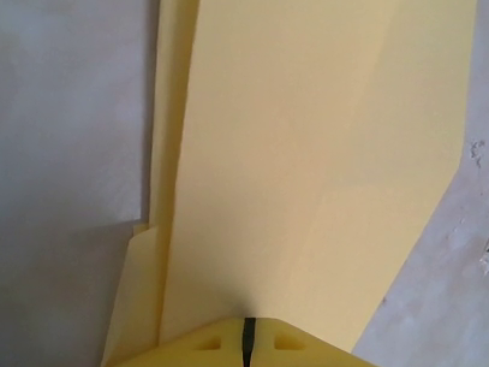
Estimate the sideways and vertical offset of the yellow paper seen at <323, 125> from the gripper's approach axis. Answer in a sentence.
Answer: To center the yellow paper seen at <323, 125> on the tool axis, the gripper moves 16 millimeters right and 38 millimeters up.
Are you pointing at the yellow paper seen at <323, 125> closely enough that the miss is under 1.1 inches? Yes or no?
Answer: no
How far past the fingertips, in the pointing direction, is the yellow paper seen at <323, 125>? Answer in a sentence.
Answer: The approach depth from the fingertips to the yellow paper seen at <323, 125> is about 23 millimeters.
